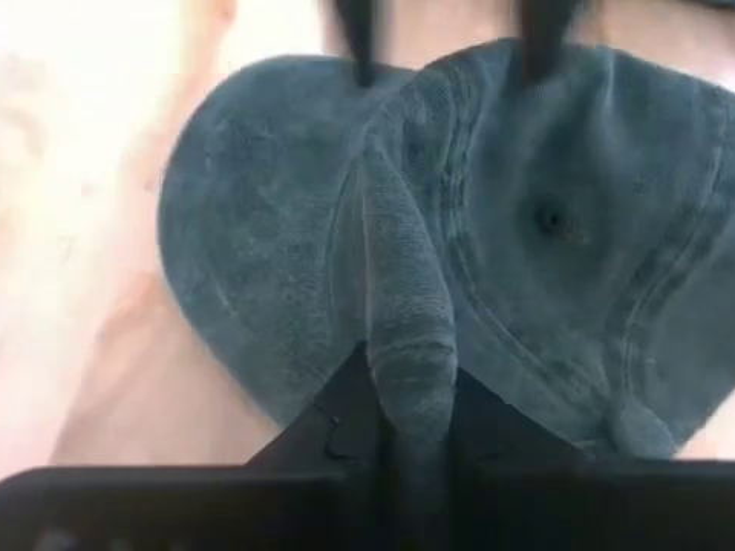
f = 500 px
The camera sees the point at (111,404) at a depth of 15.3 cm.
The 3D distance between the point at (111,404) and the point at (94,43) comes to 16.2 cm.
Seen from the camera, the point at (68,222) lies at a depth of 17.7 cm.
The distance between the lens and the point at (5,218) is 17.4 cm.
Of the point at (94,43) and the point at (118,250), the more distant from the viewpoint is the point at (94,43).
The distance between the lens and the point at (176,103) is 20.6 cm.
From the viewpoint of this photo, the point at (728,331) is 15.5 cm away.
